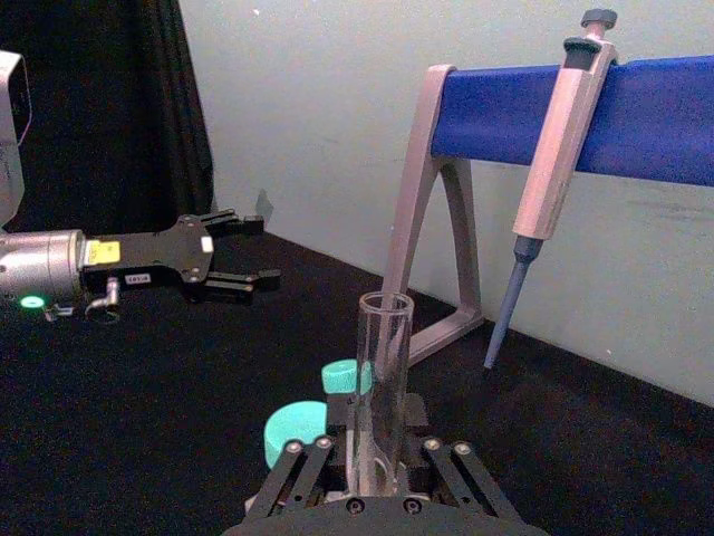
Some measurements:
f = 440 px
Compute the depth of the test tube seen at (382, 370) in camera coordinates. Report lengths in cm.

13 centimetres.

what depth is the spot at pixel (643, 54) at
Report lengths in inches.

About 13 inches.

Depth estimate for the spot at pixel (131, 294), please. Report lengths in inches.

The depth is 24 inches.

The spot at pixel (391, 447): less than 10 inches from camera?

Yes

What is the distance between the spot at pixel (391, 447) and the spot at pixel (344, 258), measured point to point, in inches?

22 inches or so.

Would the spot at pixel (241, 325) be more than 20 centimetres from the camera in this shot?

Yes

